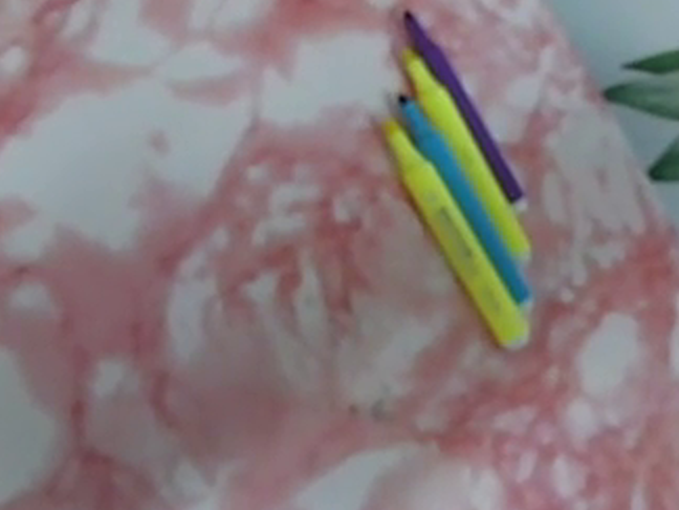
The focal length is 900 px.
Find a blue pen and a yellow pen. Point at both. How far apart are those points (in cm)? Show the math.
Blue pen: pixel (426, 135), depth ≈ 43.0 cm
Yellow pen: pixel (443, 221), depth ≈ 41.7 cm
Gap across the image ≈ 4.2 cm
Depth gap = 43.0 - 41.7 = 1.3 cm
Straight-line distance = √(gap across the image² + depth gap²) = √(4.2² + 1.3²) = 4.4 cm
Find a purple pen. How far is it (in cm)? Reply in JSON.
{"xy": [426, 47], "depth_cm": 46.1}
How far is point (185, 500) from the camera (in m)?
0.272
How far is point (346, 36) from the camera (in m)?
0.432
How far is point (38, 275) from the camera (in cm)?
26.3
